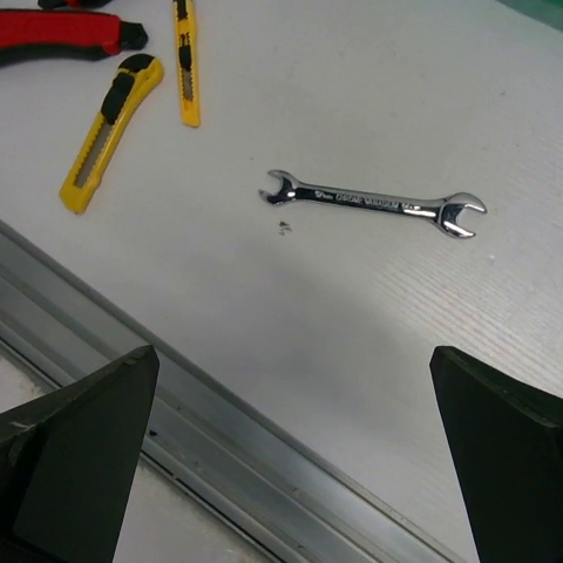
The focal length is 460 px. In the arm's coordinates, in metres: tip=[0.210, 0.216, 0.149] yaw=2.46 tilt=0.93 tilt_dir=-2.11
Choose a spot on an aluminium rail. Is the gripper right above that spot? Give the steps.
Aluminium rail: pixel (211, 434)
Where the gripper would land: (340, 338)
Offset right in the image ~ -0.092 m
Offset up in the image ~ -0.069 m
Image right, in the arm's axes = (cos(yaw), sin(yaw)) = (cos(2.46), sin(2.46)) = (-0.777, 0.630)
Image up, in the arm's axes = (-sin(yaw), cos(yaw)) = (-0.630, -0.777)
Move = offset right * image right + offset up * image up = -0.092 * (-0.777, 0.630) + (-0.069) * (-0.630, -0.777) = (0.115, -0.004) m
New position = tip + move = (0.210, 0.216) + (0.115, -0.004) = (0.325, 0.212) m
Length of the move = sqrt(0.115**2 + (-0.004)**2) = 0.115 m
Lined up (within 0.02 m)? 0.115 >= 0.02, so no
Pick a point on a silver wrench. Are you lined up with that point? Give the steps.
Silver wrench: pixel (374, 202)
Where the gripper would land: (340, 338)
Offset right in the image ~ 0.024 m
Offset up in the image ~ 0.091 m
Image right, in the arm's axes = (cos(yaw), sin(yaw)) = (cos(2.46), sin(2.46)) = (-0.777, 0.630)
Image up, in the arm's axes = (-sin(yaw), cos(yaw)) = (-0.630, -0.777)
Move = offset right * image right + offset up * image up = 0.024 * (-0.777, 0.630) + 0.091 * (-0.630, -0.777) = (-0.076, -0.056) m
New position = tip + move = (0.210, 0.216) + (-0.076, -0.056) = (0.134, 0.160) m
Length of the move = sqrt((-0.076)**2 + (-0.056)**2) = 0.094 m
Lined up (within 0.02 m)? 0.094 >= 0.02, so no
